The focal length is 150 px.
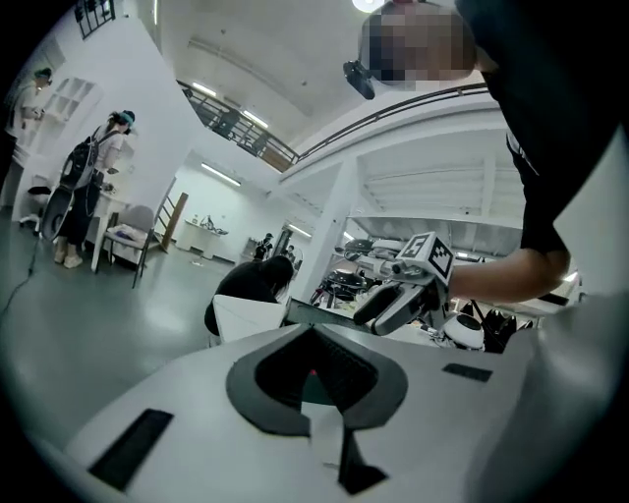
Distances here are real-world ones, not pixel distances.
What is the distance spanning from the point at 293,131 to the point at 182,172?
14.727 feet

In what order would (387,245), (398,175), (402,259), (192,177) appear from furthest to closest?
(192,177) > (398,175) > (387,245) > (402,259)

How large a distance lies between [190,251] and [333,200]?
13.309ft

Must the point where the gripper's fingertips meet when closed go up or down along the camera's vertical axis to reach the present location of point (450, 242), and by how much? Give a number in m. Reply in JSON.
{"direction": "up", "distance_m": 0.138}

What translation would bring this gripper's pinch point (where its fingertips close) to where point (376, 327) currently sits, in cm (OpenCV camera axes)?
(7.0, 3.9, 5.0)

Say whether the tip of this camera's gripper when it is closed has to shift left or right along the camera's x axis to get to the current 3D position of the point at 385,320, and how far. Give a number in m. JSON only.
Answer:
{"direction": "right", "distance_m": 0.081}

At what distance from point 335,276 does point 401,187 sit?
1888 mm

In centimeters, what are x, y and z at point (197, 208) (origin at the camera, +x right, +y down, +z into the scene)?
(-314.9, -118.3, 338.3)

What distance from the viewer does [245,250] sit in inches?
174.27

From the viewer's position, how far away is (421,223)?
98.7 cm

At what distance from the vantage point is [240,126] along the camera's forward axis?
2.88 meters

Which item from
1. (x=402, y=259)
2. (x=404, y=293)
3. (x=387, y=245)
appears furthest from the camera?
(x=387, y=245)

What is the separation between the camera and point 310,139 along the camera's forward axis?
4246mm

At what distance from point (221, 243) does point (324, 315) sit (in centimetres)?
450.2

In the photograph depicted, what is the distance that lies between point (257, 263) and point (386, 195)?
2465mm

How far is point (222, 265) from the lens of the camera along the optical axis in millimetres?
3670

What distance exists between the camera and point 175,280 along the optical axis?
1.67m

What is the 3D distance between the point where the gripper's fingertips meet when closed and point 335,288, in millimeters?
1136

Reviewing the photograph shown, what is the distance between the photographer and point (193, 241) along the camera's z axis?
3.33 meters

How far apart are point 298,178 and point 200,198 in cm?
289.4

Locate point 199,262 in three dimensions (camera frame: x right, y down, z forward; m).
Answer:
(-2.596, 0.253, 2.922)

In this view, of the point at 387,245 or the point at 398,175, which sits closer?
the point at 387,245

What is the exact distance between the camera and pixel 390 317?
0.525 ft

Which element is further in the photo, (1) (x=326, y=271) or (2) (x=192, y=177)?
(2) (x=192, y=177)

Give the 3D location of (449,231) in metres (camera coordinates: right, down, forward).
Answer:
(1.043, -0.156, 0.883)

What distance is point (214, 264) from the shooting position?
3.43 metres

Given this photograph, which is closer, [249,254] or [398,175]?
[398,175]
